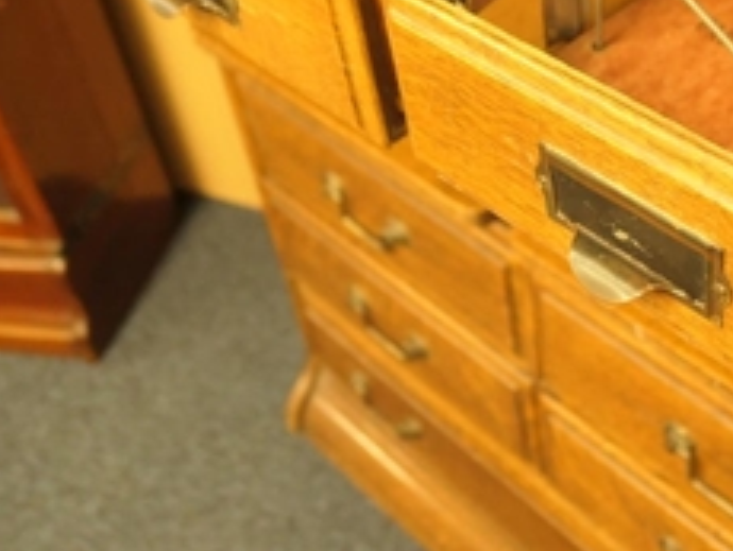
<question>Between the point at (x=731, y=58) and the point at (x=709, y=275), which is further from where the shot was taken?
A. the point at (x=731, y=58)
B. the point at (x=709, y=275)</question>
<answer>A</answer>
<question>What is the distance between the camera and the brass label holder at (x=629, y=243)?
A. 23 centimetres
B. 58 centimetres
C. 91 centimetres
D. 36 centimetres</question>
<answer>B</answer>
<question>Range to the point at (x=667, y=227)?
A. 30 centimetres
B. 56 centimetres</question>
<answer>B</answer>
